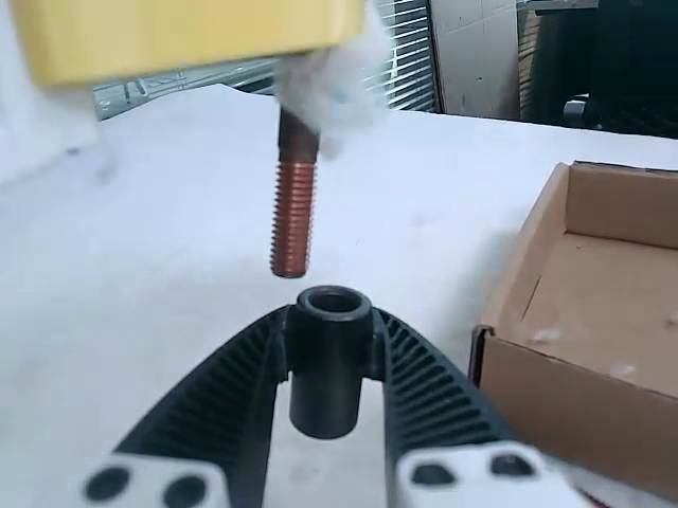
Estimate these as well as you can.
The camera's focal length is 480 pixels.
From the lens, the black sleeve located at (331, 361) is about 11.2 centimeters away.
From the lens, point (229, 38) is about 6.5 centimeters away.
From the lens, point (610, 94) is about 64.4 centimeters away.
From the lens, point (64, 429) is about 18.9 centimeters away.
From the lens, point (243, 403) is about 8.9 centimeters away.
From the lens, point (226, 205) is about 35.7 centimeters away.
